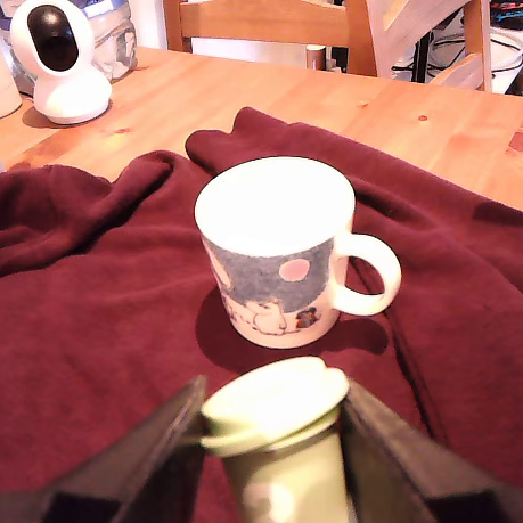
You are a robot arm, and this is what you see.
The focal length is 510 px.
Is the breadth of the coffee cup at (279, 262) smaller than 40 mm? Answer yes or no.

no

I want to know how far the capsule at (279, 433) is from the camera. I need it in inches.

around 4.0 in

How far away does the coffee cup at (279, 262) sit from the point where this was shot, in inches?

around 9.6 in

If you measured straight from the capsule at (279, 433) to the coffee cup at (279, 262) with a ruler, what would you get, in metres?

around 0.147 m

